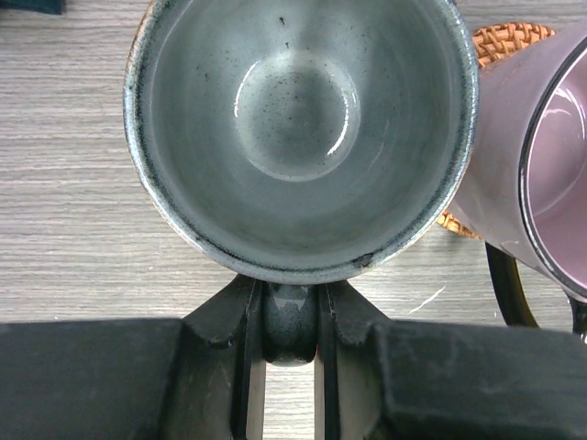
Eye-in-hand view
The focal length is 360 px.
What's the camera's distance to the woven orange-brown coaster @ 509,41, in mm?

171 mm

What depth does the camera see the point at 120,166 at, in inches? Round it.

7 in

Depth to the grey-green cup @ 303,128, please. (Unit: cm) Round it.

13 cm

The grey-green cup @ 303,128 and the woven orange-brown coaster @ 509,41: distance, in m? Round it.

0.12 m

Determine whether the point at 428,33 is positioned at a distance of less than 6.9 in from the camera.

Yep

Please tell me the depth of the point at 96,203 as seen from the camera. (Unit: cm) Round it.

19 cm

